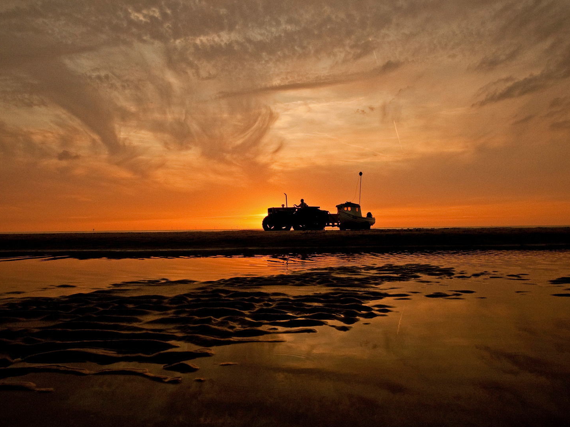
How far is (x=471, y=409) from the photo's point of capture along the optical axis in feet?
8.86

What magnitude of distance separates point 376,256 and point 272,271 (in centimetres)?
730

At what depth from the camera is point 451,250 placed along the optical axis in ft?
67.5

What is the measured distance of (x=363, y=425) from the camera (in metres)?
2.52

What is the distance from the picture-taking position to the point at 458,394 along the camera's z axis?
2.94 m

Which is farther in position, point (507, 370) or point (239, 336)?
point (239, 336)

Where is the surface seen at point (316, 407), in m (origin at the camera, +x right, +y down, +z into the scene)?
(0.23, 1.47, 2.76)

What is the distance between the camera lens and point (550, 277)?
9.23m

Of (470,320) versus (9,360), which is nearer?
(9,360)

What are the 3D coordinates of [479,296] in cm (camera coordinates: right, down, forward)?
(364, 156, 689)

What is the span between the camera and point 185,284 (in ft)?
28.1

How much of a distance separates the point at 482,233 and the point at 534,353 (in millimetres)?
35318

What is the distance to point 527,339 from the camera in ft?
14.1

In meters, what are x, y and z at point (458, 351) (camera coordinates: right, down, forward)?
(1.86, 1.49, 3.94)

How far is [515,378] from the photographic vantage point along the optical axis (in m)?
3.23

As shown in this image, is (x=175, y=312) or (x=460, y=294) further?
(x=460, y=294)

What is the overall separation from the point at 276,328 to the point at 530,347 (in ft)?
9.62

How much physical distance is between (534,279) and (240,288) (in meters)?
7.11

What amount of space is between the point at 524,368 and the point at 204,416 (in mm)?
2943

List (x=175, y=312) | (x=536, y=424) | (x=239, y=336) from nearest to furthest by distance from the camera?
1. (x=536, y=424)
2. (x=239, y=336)
3. (x=175, y=312)

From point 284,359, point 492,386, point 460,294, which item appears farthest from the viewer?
point 460,294

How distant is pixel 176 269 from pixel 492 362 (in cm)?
1004

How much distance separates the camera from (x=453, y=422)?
2531 mm
